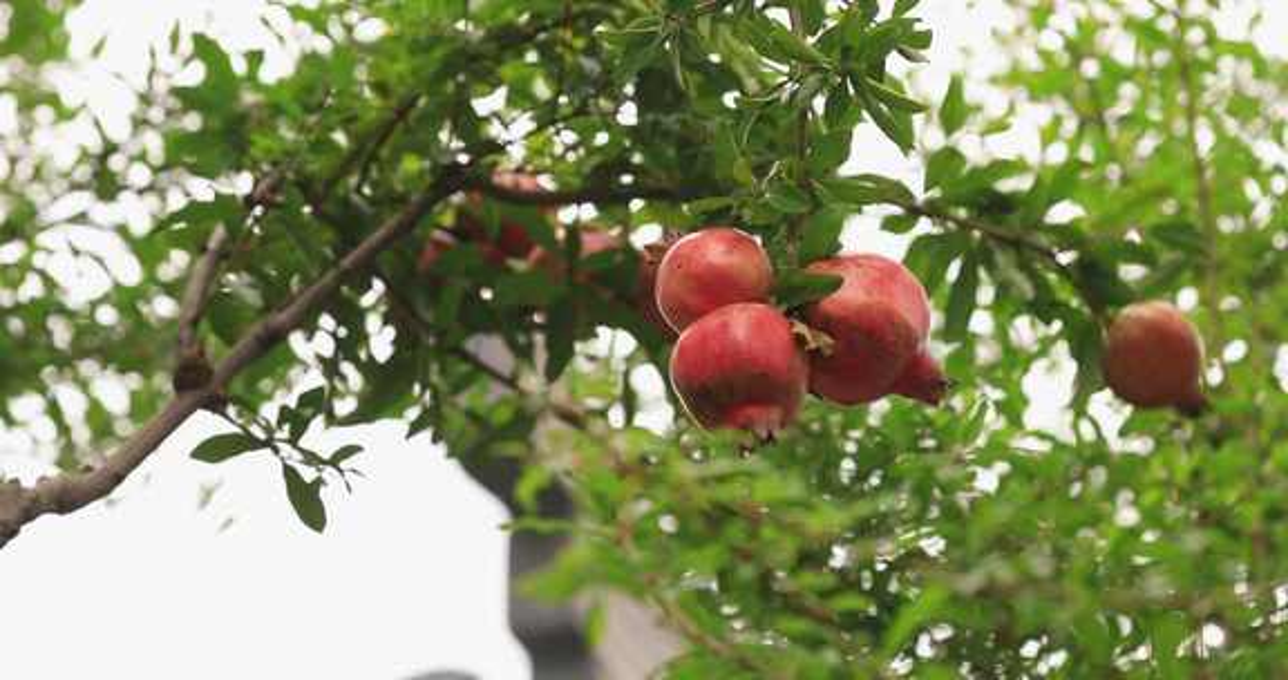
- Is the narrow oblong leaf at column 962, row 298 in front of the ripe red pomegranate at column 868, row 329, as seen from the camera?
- No.
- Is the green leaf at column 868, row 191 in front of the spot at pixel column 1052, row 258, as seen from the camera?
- Yes.
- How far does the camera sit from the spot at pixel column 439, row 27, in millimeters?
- 1758 mm.
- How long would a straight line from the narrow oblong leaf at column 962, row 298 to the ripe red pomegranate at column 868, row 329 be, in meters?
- 0.272 m.
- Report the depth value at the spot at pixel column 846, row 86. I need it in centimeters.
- 132.7 cm.
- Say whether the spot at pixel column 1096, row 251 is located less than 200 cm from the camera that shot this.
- Yes.
